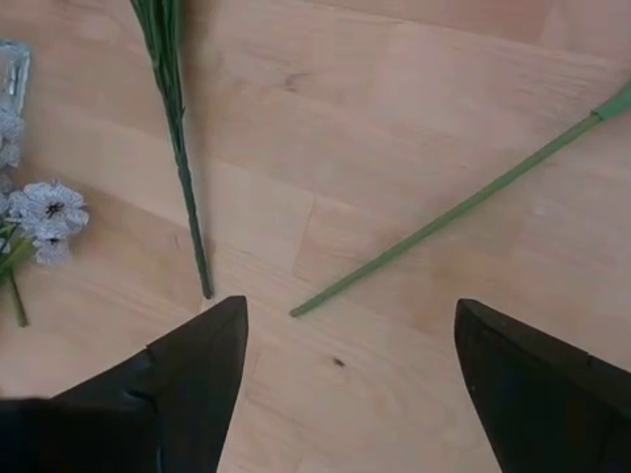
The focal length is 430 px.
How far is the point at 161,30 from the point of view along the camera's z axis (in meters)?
0.242

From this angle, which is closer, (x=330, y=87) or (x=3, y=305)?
(x=330, y=87)

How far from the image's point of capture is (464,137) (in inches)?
7.90

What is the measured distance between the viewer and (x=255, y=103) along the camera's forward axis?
0.789 ft

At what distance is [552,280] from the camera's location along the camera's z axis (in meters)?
0.190

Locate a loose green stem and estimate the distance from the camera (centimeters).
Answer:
(443, 221), 20.5 centimeters

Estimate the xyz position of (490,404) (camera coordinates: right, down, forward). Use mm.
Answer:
(36, 35, 88)

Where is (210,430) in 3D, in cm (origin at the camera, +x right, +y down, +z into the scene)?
(-2.0, 3.6, 7.9)

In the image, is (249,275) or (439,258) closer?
(439,258)

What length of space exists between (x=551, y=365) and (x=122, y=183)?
0.897ft

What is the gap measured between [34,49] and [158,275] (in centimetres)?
19.1

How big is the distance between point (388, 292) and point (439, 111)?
0.092 meters

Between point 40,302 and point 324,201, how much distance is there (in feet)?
0.784

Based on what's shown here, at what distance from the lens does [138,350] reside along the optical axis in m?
0.283

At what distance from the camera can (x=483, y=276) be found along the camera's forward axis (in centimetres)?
20.1

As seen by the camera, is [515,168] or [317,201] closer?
[515,168]

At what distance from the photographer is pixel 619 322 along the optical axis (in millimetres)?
181

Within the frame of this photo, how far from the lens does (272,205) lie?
0.240 metres
